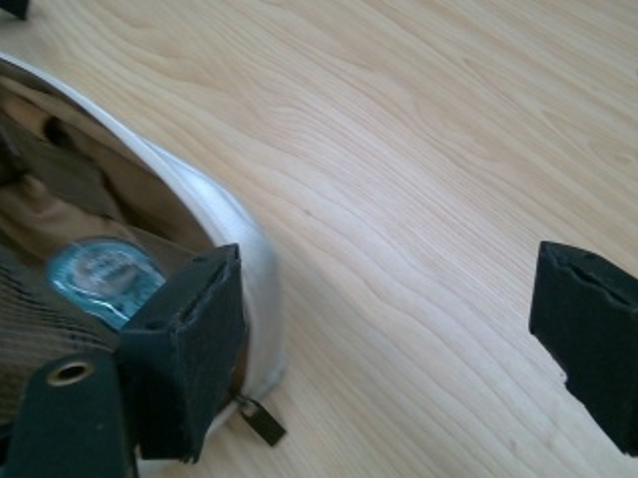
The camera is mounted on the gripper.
Q: Is point x=331, y=222 less than 21 in from the camera? Write 1 for yes and 0 for no.
A: 1
Q: Work out how far point x=499, y=96 is from the pouch near x=28, y=200. Use inches. A rough figure will do.
A: They're about 13 in apart.
Q: What's the depth of the pouch near x=28, y=200 in this frame (inches)? A rough figure will do.
A: Around 11 in.
Q: Does point x=499, y=96 fall at a range of less than 20 in from the camera? Write 1 for yes and 0 for no.
A: 1
Q: Measure the straight-line distance from point x=302, y=24 to point x=515, y=46. Use inches. A rough figure will do.
A: Best guess: 7 in.
